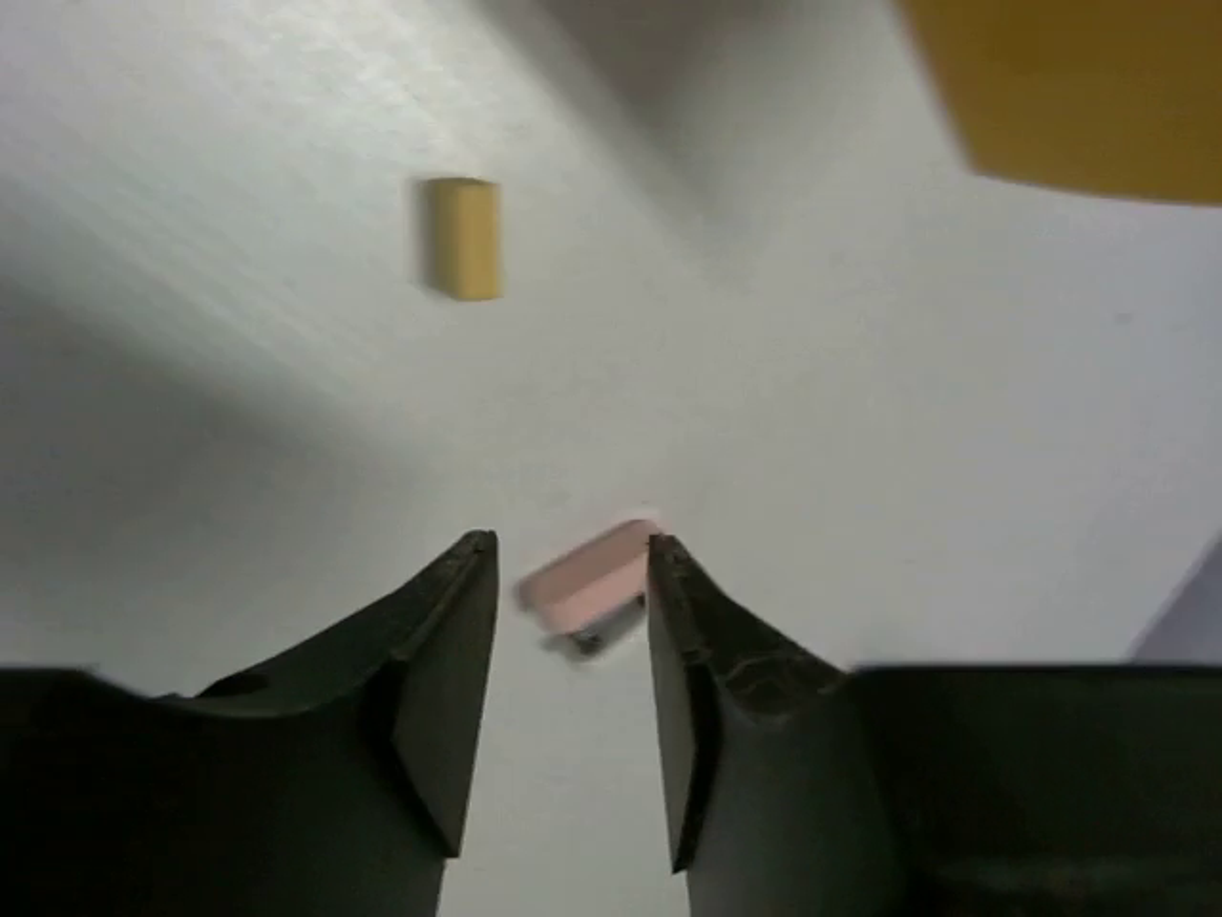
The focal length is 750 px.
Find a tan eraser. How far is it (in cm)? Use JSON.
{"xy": [464, 205], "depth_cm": 20.7}
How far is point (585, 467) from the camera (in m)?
0.29
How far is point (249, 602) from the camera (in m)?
0.24
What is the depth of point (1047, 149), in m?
0.16
